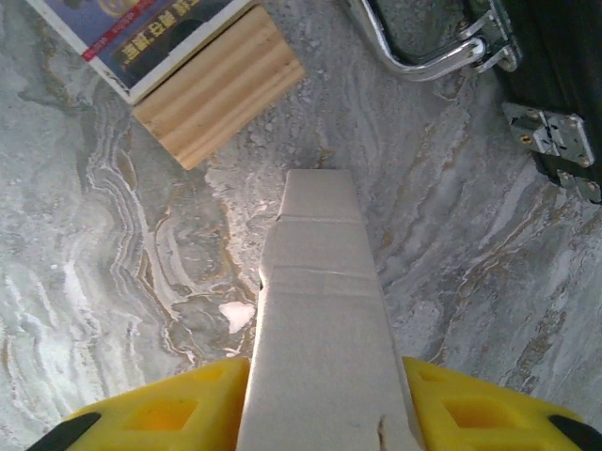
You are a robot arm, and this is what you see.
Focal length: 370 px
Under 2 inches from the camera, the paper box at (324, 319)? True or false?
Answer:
false
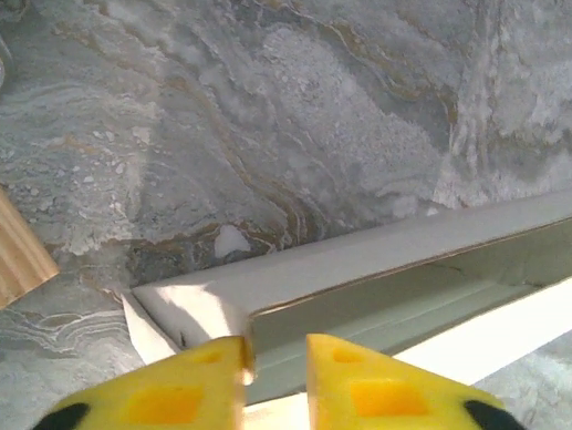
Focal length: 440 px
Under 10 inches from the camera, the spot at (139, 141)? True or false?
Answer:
true
